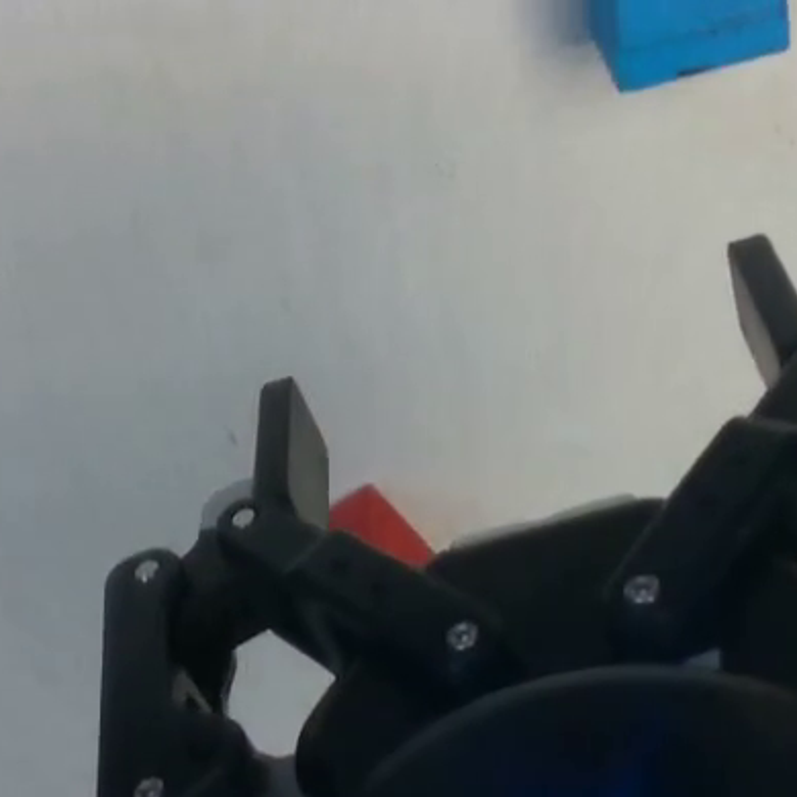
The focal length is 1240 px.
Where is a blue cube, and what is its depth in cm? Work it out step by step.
Pixel: (654, 41)
Edges: (599, 44), (787, 44)
Span in the image = 787 - 599 = 188 px
Actual span ≈ 5.3 cm
Distance = focal length · actual span / span in the image = 1240 · 5.3 / 188 = 35.0 cm
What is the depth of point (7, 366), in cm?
47.8
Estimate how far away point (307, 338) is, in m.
0.472
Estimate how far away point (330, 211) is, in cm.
44.1
